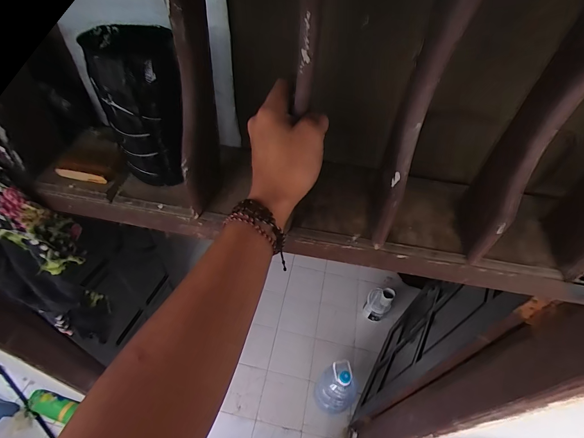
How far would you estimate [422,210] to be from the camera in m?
0.377

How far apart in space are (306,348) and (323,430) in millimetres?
488

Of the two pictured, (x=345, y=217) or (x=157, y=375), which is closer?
(x=157, y=375)

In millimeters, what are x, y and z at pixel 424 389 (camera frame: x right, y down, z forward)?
(453, 587, 1050)

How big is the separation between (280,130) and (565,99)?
22.3 centimetres

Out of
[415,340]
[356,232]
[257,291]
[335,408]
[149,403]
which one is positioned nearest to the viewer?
[149,403]

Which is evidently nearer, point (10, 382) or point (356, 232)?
point (356, 232)

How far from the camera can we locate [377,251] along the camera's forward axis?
34.6 centimetres

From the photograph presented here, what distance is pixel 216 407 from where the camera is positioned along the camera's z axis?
212 millimetres

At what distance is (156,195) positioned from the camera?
0.368 meters

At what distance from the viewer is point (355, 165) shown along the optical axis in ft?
1.403

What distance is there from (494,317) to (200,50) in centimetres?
89.4

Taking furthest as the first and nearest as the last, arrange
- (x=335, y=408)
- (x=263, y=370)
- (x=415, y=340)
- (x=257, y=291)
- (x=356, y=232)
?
(x=263, y=370) → (x=335, y=408) → (x=415, y=340) → (x=356, y=232) → (x=257, y=291)

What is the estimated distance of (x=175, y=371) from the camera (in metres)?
0.188

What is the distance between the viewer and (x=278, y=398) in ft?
6.499

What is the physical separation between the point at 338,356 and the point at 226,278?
2.160 m

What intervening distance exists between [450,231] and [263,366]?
2012 mm

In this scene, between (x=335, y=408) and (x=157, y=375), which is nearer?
(x=157, y=375)

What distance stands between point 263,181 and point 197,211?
0.120m

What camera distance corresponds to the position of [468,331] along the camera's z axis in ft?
3.019

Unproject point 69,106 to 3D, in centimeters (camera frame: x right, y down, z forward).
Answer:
(-30.0, -15.2, 41.3)

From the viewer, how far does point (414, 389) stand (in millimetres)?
1116

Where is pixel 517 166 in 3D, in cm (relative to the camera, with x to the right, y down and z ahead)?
(20.4, -4.8, 27.7)
